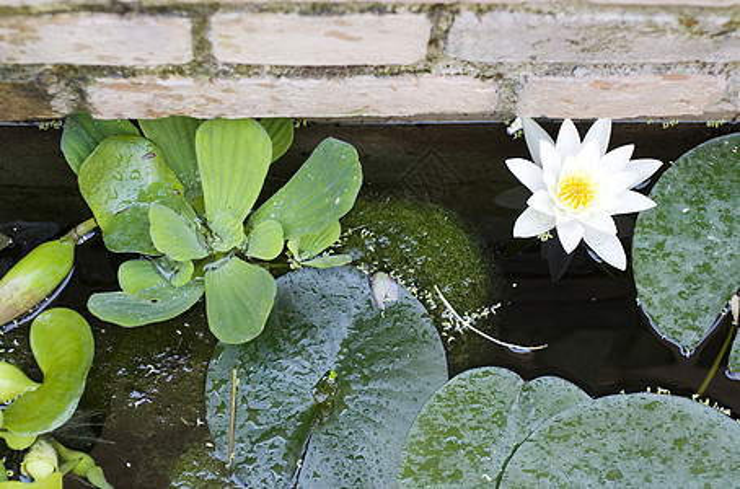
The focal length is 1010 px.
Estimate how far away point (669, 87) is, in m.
0.540
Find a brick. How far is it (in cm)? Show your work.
Location: (290, 98)
Edges: (88, 98), (493, 95)
Apparent span = √((493 - 88)² + (98 - 95)²) = 405 px
Physical span ≈ 21.3 cm
Distance = focal length × physical span / apparent span = 1010 × 21.3 / 405 = 53.1 cm
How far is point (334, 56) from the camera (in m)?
0.502
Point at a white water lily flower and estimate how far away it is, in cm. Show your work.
Location: (579, 188)
Edges: (524, 127), (626, 259)
Apparent span = √((626 - 524)² + (259 - 127)²) = 167 px
Physical span ≈ 9.0 cm
Distance = focal length × physical span / apparent span = 1010 × 9.0 / 167 = 54.4 cm
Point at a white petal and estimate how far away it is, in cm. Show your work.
Location: (535, 139)
Edges: (530, 119), (541, 165)
Apparent span = √((541 - 530)² + (165 - 119)²) = 47 px
Physical span ≈ 2.6 cm
Distance = focal length × physical span / apparent span = 1010 × 2.6 / 47 = 55.9 cm
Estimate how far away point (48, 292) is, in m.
0.554
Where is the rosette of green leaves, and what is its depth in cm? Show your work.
Location: (206, 212)
Edges: (95, 215), (346, 212)
Apparent span = √((346 - 95)² + (215 - 212)²) = 251 px
Physical span ≈ 13.4 cm
Distance = focal length × physical span / apparent span = 1010 × 13.4 / 251 = 53.9 cm
